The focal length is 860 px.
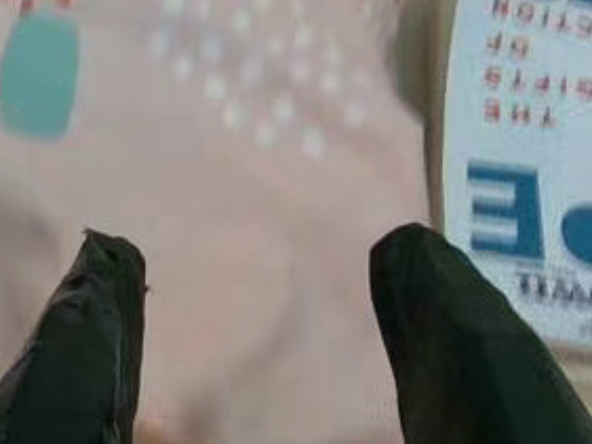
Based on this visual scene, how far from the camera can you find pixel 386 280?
0.351 ft

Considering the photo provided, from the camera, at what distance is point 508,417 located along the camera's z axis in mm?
75

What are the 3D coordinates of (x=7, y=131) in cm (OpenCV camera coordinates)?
(-7.7, -2.4, 22.2)

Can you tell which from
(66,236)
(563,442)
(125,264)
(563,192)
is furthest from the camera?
(563,192)

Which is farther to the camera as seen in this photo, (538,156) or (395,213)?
(538,156)

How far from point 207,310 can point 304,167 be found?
1.97 inches

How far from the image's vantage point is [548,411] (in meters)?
0.08

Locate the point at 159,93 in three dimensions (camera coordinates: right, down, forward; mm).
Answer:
(-38, -36, 235)

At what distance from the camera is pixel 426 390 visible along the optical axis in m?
0.09

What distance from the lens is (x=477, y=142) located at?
0.32 metres

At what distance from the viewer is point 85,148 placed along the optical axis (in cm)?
22.5

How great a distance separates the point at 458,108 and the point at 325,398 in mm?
136

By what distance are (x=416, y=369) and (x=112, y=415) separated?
0.118 feet

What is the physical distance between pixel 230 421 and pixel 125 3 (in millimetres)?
119

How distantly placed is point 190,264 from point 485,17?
0.575ft

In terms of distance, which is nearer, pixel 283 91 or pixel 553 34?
pixel 283 91

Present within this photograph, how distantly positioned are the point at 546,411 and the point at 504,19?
0.29 meters

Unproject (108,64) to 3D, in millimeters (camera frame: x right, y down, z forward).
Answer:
(-52, -44, 233)

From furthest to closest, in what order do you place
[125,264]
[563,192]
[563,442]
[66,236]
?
[563,192] → [66,236] → [125,264] → [563,442]

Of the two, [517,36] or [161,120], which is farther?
[517,36]

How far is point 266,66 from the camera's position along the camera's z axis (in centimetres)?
24.8

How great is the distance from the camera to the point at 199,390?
0.722ft

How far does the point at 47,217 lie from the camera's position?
0.720ft
